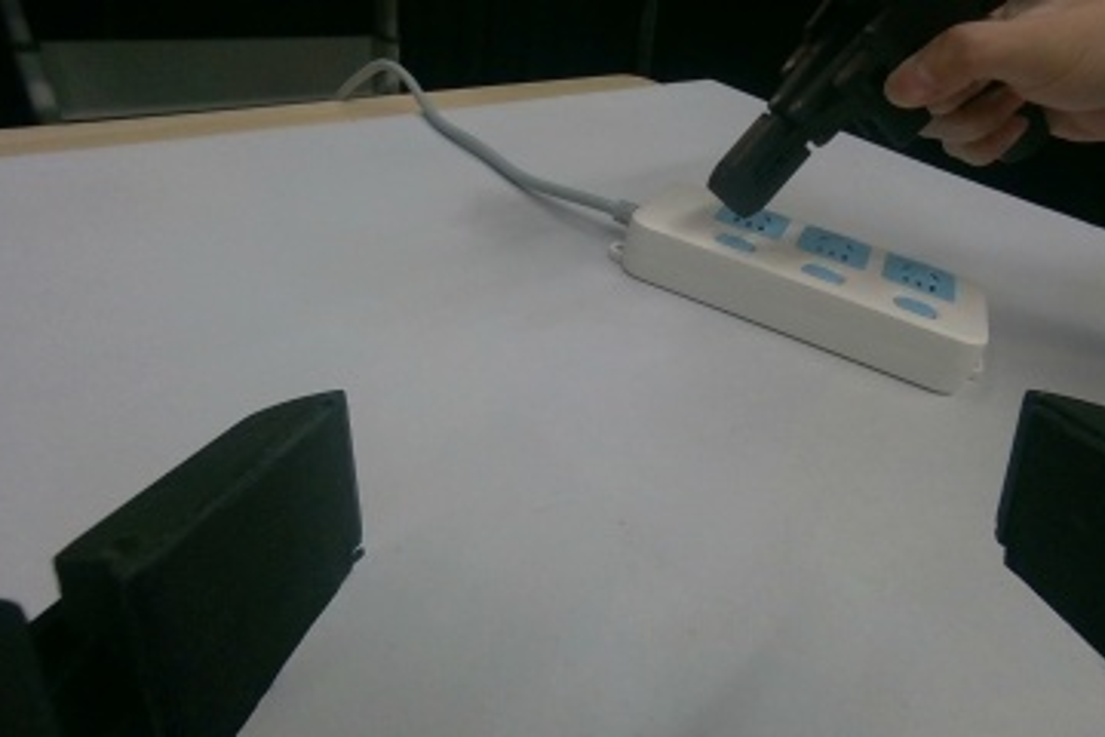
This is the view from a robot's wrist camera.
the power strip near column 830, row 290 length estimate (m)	0.163
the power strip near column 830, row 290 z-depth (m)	0.289
